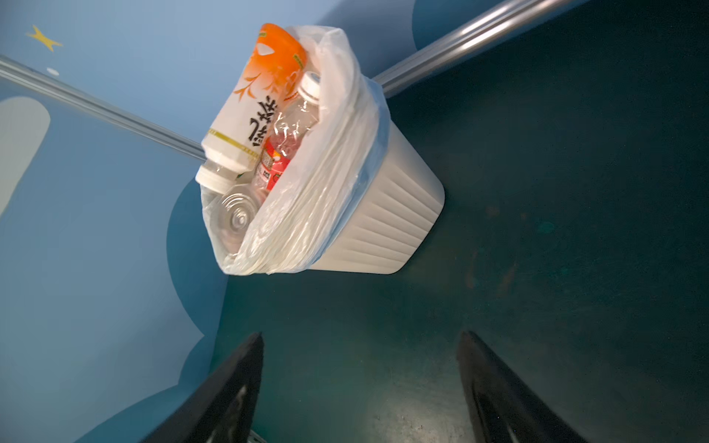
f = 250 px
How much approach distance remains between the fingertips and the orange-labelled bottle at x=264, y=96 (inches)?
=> About 9.7 in along the axis.
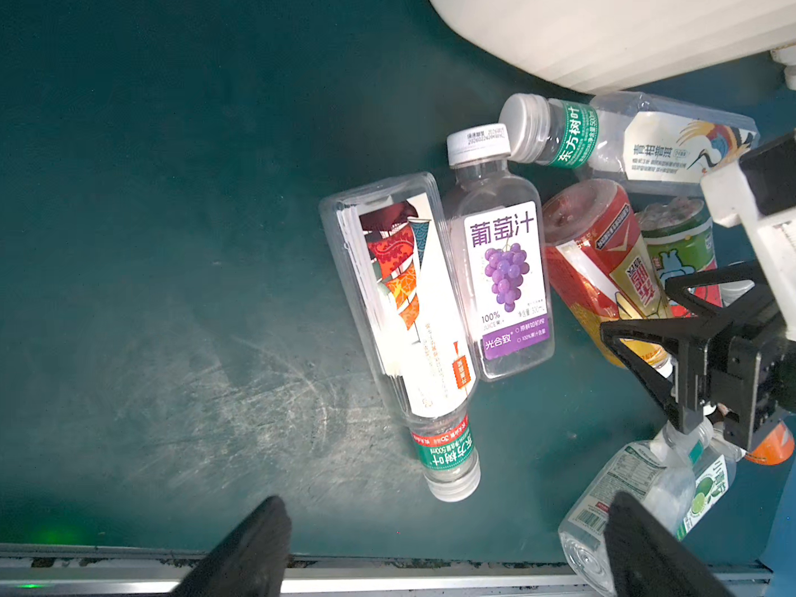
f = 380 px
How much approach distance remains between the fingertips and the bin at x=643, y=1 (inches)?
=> About 5.8 in along the axis.
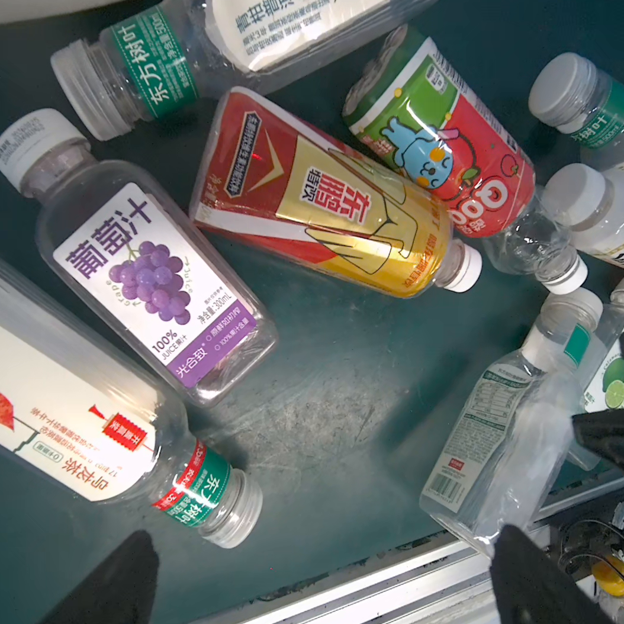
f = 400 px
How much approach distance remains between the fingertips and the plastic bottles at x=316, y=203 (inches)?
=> About 5.6 in along the axis.
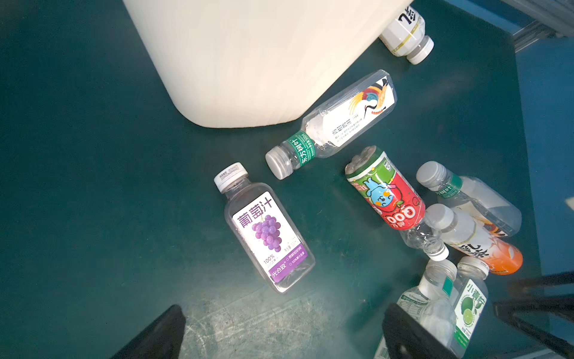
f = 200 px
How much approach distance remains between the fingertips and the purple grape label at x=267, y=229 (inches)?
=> About 5.2 in along the axis.
